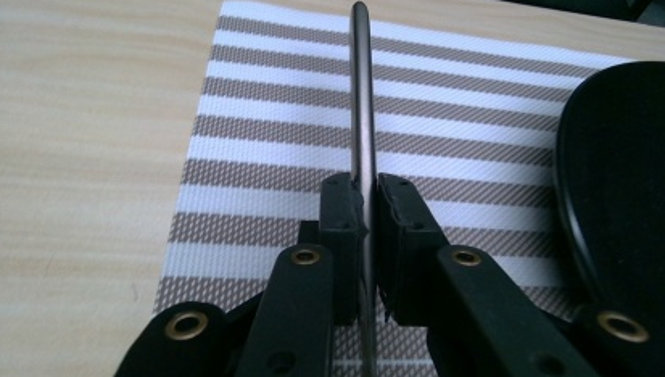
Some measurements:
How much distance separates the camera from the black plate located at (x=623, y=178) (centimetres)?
14.9 centimetres
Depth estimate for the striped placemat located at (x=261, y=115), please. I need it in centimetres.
15.1 centimetres
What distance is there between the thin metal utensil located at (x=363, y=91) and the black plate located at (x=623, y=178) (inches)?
4.9 inches
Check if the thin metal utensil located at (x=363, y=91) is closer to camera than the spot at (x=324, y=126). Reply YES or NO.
YES
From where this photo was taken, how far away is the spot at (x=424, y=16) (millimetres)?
211 millimetres
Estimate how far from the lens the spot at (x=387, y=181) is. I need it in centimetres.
9.9 centimetres
